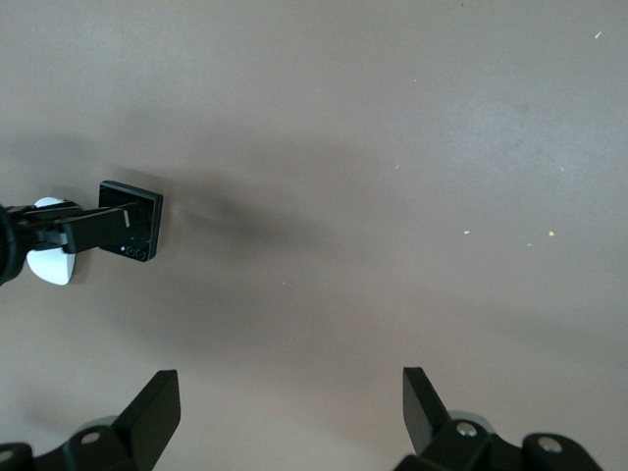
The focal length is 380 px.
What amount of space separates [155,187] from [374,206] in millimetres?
252

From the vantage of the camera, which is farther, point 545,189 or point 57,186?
point 57,186

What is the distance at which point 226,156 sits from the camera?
0.42m

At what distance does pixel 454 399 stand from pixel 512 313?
0.12 meters

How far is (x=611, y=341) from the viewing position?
391mm

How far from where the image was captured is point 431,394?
124 mm

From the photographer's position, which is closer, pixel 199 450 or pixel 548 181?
pixel 548 181

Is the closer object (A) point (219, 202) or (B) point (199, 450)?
(A) point (219, 202)

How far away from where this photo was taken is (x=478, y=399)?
433 millimetres

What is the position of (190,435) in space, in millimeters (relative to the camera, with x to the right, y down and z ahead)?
(-174, 274, 521)

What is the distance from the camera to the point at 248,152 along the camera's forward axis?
1.345 feet

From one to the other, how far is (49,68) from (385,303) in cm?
46.3

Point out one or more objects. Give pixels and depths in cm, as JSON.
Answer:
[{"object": "phone", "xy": [133, 220], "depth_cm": 43.4}]

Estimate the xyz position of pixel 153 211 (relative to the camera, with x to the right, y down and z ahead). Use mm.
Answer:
(-185, -29, 430)

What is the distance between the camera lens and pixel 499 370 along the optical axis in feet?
1.38

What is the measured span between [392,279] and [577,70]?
260mm

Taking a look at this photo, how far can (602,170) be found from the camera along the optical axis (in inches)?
13.97

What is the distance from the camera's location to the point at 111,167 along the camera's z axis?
443mm
